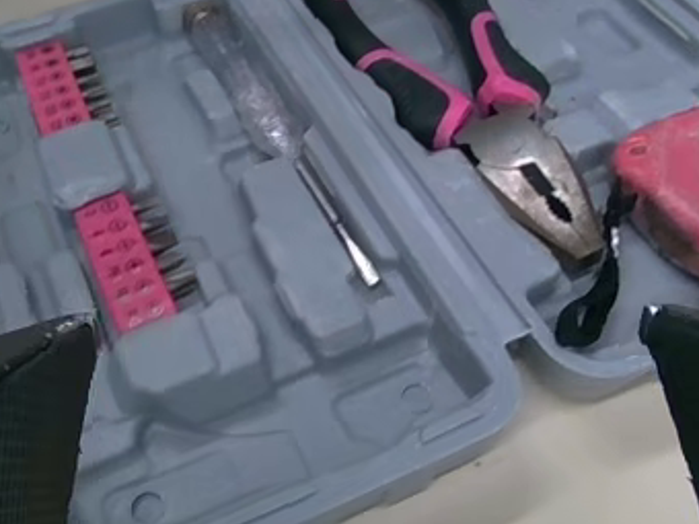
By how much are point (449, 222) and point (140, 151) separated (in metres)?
0.105

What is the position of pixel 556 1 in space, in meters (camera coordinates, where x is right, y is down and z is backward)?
(0.076, -0.097, -0.303)

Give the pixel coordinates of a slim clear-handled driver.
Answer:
(284, 153)

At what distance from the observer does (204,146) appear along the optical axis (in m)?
0.264

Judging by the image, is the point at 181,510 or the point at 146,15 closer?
the point at 181,510

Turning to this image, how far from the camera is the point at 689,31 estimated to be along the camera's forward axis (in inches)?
10.84

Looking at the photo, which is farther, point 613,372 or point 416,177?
point 416,177

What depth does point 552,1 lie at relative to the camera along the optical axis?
0.303m

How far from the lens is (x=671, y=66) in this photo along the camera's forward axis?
28.1cm

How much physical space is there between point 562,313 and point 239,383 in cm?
8.6

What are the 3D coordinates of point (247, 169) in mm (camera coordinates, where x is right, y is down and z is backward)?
(-33, -30, -257)

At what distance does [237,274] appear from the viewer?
232mm

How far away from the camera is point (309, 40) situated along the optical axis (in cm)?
27.0

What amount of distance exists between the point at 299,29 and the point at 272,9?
0.014 metres

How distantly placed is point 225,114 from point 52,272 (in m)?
0.081

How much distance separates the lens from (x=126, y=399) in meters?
0.200

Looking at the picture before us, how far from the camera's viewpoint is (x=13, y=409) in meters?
0.072

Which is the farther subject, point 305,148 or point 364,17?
point 364,17
